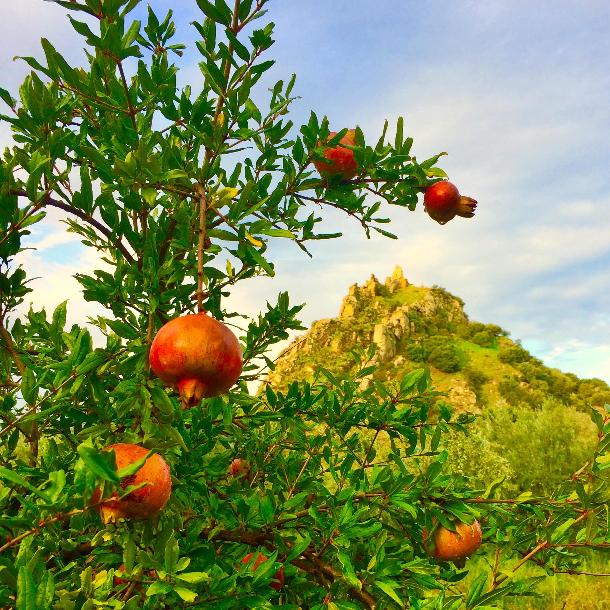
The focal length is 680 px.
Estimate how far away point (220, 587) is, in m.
0.647
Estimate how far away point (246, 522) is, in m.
0.703
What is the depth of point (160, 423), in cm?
65.6
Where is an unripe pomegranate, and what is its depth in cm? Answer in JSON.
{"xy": [197, 357], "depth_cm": 62.0}
